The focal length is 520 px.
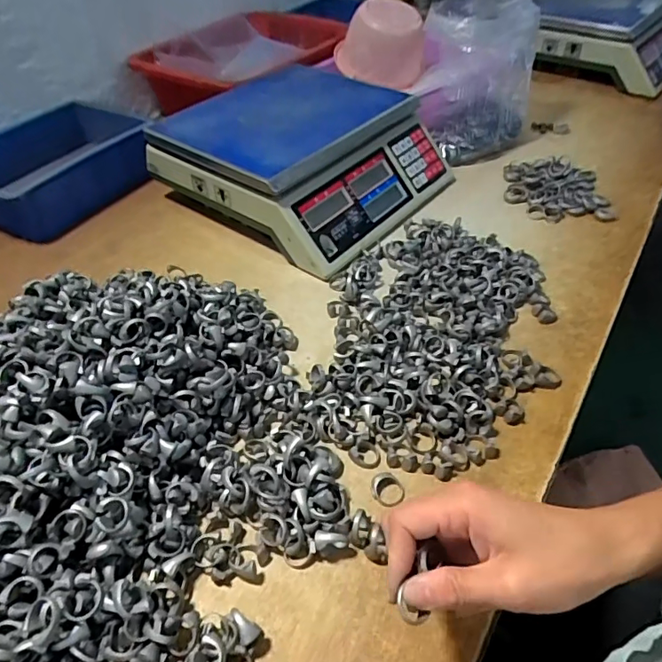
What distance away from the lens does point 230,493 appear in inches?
14.84

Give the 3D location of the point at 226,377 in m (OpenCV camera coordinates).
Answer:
(-0.085, 0.038, 0.419)

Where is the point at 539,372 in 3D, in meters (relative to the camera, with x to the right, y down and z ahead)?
(0.187, 0.037, 0.462)

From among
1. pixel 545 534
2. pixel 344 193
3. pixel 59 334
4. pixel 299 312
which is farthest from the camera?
pixel 344 193

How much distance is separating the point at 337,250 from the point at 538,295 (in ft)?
0.727

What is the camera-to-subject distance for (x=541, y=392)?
45.7cm

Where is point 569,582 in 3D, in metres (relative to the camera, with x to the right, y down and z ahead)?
(0.110, 0.116, 0.238)

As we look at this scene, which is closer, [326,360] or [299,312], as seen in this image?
[326,360]

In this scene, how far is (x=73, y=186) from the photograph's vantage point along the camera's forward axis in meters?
0.635

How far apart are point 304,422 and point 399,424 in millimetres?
78

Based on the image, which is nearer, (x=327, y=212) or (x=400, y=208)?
(x=327, y=212)

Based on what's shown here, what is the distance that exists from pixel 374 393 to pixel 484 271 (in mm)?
210

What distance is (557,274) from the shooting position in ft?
1.886

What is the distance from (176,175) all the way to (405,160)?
29.4 cm

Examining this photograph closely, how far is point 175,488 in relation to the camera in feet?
1.212

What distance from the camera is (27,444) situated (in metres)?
0.363

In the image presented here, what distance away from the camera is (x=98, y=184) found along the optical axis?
659 millimetres

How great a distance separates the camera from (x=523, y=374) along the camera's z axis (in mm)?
471

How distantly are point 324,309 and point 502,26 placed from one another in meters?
0.511

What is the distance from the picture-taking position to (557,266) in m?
0.582

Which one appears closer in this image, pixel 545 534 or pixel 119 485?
pixel 545 534

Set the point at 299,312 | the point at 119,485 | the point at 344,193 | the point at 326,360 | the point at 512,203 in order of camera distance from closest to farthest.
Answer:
the point at 119,485, the point at 326,360, the point at 299,312, the point at 344,193, the point at 512,203

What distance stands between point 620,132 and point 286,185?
57.1cm
